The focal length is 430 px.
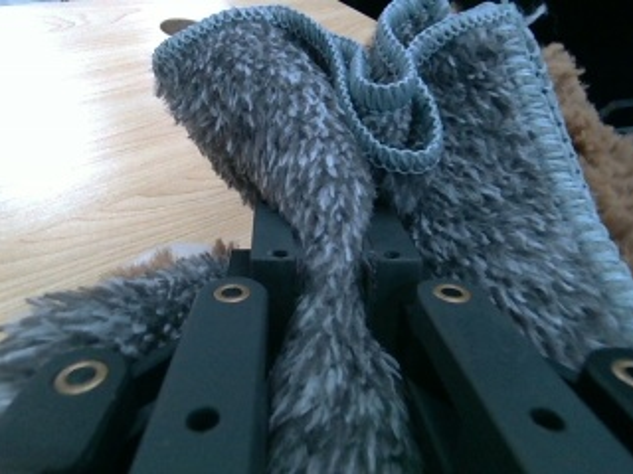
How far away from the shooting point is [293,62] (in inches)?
3.89

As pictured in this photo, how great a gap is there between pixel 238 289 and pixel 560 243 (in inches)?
2.71

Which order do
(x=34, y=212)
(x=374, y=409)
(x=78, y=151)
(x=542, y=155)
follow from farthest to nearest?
(x=78, y=151)
(x=34, y=212)
(x=542, y=155)
(x=374, y=409)

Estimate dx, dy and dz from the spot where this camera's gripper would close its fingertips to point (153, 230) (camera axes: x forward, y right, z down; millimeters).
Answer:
(113, -84, 1)

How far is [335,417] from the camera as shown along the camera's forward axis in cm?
6.9

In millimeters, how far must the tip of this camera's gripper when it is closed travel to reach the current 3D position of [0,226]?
178

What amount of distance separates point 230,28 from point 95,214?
15.6 centimetres

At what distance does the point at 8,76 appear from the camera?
0.286m

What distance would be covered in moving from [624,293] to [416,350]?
4.7 centimetres

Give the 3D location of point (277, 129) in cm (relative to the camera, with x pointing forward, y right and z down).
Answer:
(9.4, -0.9, -2.4)

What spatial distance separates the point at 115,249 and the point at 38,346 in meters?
0.134

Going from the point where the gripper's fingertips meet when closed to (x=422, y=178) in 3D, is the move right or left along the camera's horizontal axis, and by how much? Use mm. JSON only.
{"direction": "right", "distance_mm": 27}

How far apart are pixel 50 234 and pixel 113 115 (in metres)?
0.113

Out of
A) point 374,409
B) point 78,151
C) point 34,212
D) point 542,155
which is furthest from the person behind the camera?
point 78,151

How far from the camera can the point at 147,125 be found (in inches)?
11.12

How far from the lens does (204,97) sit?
0.100 metres

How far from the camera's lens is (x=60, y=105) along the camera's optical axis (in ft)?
0.906

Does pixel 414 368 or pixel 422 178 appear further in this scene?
pixel 422 178

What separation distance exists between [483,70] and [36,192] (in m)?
0.222

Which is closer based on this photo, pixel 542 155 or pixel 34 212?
pixel 542 155

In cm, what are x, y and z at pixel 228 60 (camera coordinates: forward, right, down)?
(9.9, -2.1, -4.1)

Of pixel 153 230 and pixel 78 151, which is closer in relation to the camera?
pixel 153 230

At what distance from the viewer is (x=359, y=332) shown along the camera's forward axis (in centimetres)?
8.1

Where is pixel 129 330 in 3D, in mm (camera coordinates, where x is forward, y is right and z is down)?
(86, -38, 19)

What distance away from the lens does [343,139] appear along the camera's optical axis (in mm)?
94

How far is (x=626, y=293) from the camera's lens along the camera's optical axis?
91mm

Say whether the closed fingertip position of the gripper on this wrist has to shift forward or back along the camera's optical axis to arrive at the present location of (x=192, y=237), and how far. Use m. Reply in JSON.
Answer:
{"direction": "forward", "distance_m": 0.116}
